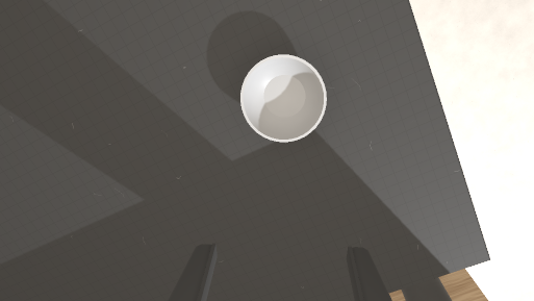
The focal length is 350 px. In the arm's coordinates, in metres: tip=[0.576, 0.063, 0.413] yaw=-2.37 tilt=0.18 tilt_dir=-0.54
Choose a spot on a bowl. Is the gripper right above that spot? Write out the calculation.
Bowl: pixel (283, 98)
Spot straight below the gripper: (297, 101)
Offset right in the picture ≈ -0.016 m
Offset up in the picture ≈ 0.003 m
Picture right, in the arm's axes = (cos(yaw), sin(yaw)) = (cos(-2.37), sin(-2.37)) = (-0.717, -0.697)
Picture up, in the arm's axes = (-sin(yaw), cos(yaw)) = (0.697, -0.717)
Move = offset right × picture right + offset up × picture up = -0.016 × (-0.717, -0.697) + 0.003 × (0.697, -0.717) = (0.014, 0.009) m
New position = tip + move = (0.576, 0.063) + (0.014, 0.009) = (0.590, 0.072) m
Distance to move = √(0.014² + 0.009²) = 0.017 m
Lined up (within 0.02 m)? 0.017 < 0.02, so yes
